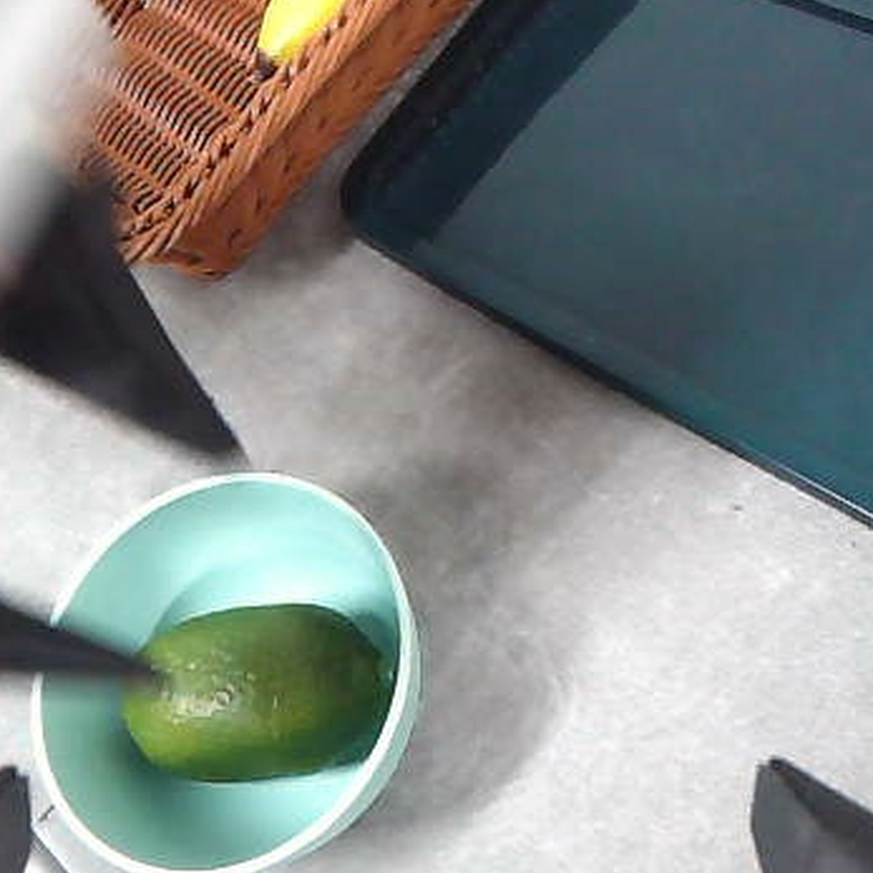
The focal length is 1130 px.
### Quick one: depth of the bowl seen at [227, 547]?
Approximately 14.7 inches.

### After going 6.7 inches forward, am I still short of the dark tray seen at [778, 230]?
yes

